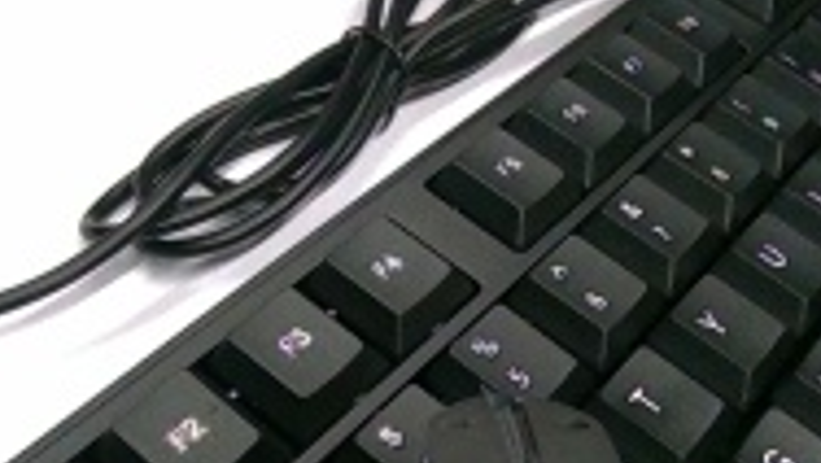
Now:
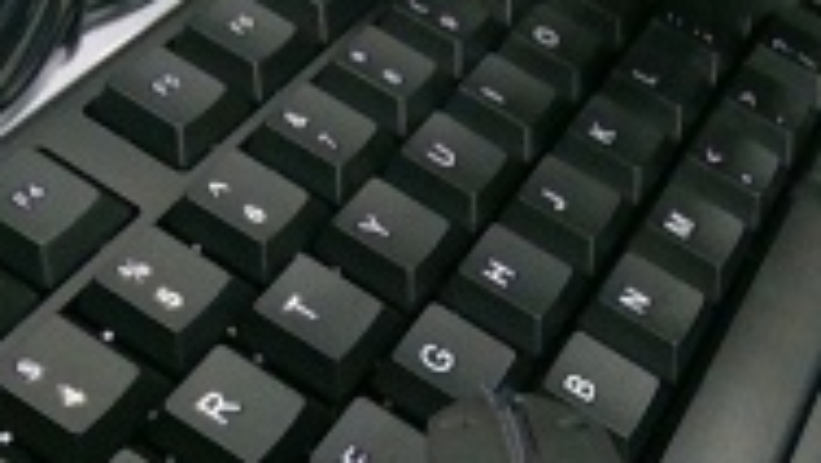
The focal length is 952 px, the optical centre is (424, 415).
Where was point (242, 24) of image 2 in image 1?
[575, 111]
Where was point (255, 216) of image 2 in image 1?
[597, 303]
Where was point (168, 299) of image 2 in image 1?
[518, 379]
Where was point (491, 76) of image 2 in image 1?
[815, 179]
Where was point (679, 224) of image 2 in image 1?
out of view
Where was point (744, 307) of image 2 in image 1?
out of view
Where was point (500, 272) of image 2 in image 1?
out of view
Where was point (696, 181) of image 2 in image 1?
out of view
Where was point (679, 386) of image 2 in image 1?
out of view
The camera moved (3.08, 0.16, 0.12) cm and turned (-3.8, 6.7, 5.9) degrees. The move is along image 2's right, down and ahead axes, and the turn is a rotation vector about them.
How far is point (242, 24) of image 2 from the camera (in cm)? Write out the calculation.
Same point in image 1: (575, 111)
Lens distortion: small
With the camera's turn undone = (575, 111) rotated by (3.8, -6.7, -5.9) degrees = (429, 35)
Shift in x = 429 - 242 = 187 px
Pixels from centre = 429 - 424 = 5 px
Depth = (focal length * move right - pixels from centre * move ahead) / shift = (952 * 3.08 - 5 * 0.12) / 187 = (2932.16 - 0.6) / 187 = 2931.56 / 187 = 15.7 cm
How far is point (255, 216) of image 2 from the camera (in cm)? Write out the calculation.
Same point in image 1: (597, 303)
Lens distortion: small
With the camera's turn undone = (597, 303) rotated by (3.8, -6.7, -5.9) degrees = (470, 229)
Shift in x = 470 - 255 = 215 px
Pixels from centre = 470 - 424 = 46 px
Depth = (focal length * move right - pixels from centre * move ahead) / shift = (952 * 3.08 - 46 * 0.12) / 215 = (2932.16 - 5.52) / 215 = 2926.64 / 215 = 13.6 cm
